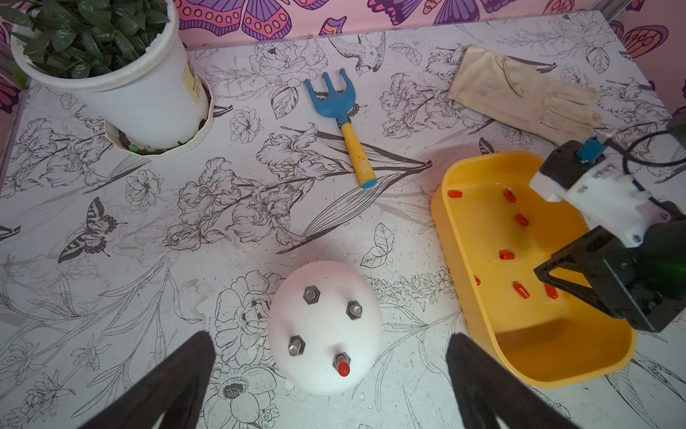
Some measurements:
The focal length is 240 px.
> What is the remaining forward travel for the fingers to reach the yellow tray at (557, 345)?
13 cm forward.
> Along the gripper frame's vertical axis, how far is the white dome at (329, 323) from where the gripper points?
8 cm down.
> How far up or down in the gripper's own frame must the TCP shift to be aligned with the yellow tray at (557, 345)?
18 cm down.
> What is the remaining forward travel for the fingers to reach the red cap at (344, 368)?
5 cm forward.
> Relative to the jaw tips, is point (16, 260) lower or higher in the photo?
Higher.
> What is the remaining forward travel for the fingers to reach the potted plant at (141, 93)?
24 cm forward.
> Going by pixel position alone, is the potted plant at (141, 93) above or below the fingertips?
Above.
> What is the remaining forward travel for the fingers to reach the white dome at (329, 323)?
8 cm forward.
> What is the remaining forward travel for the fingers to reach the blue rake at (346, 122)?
34 cm forward.
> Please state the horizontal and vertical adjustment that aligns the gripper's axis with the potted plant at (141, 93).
22 cm left, then 8 cm up.
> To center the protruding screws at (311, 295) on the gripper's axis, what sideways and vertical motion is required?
2 cm left, then 7 cm down.
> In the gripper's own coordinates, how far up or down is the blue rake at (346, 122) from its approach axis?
3 cm up.
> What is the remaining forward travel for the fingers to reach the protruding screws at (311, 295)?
9 cm forward.
